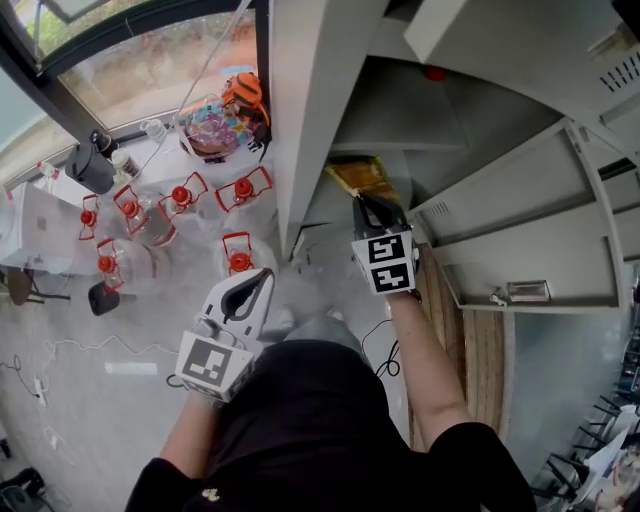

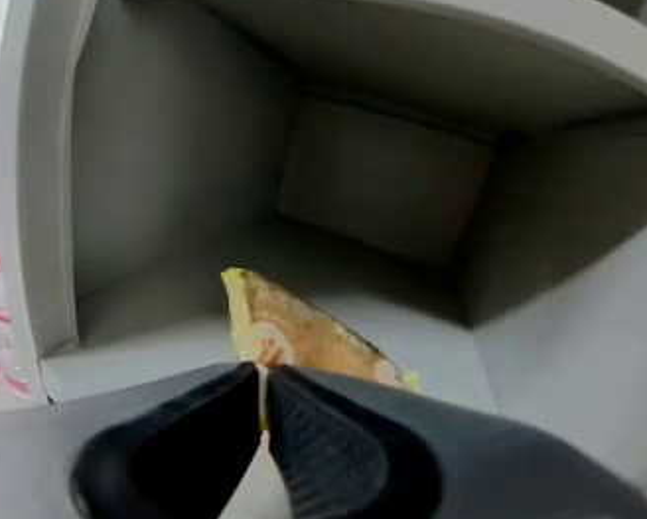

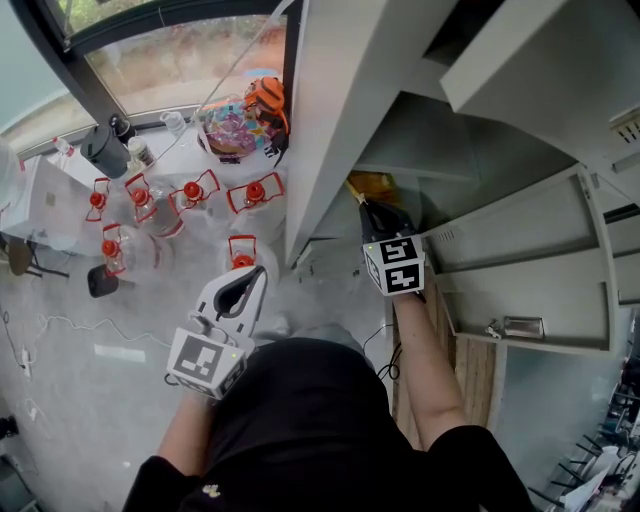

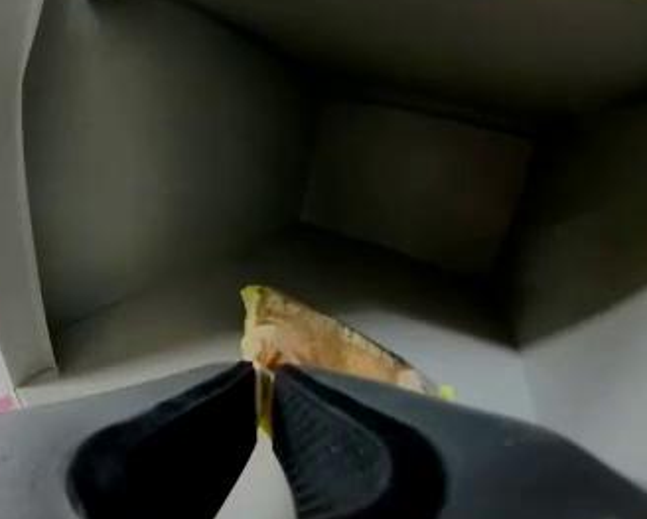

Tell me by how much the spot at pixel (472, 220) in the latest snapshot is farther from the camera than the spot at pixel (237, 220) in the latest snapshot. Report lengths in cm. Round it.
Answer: 11 cm
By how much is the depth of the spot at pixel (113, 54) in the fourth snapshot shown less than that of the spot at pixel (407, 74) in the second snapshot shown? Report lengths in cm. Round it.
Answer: 12 cm
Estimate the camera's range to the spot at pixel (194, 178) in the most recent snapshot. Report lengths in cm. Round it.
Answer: 21 cm
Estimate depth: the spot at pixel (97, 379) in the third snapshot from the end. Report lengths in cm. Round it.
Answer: 12 cm
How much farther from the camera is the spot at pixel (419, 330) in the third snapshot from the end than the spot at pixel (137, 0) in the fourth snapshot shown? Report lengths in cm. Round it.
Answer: 17 cm
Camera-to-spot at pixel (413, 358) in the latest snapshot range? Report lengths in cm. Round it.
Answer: 22 cm
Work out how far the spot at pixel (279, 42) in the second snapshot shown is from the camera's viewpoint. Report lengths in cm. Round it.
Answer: 23 cm
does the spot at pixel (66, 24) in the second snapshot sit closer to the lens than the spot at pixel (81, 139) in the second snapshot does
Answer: yes
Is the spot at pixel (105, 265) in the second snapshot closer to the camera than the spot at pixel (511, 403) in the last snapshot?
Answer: yes
